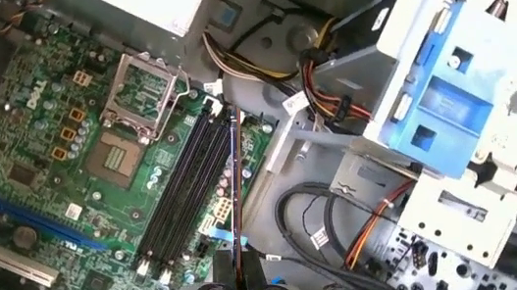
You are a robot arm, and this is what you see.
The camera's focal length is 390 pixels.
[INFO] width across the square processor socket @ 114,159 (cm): 4
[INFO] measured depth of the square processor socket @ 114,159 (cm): 34
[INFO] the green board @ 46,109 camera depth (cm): 33
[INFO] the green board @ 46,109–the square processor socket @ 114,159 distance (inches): 3
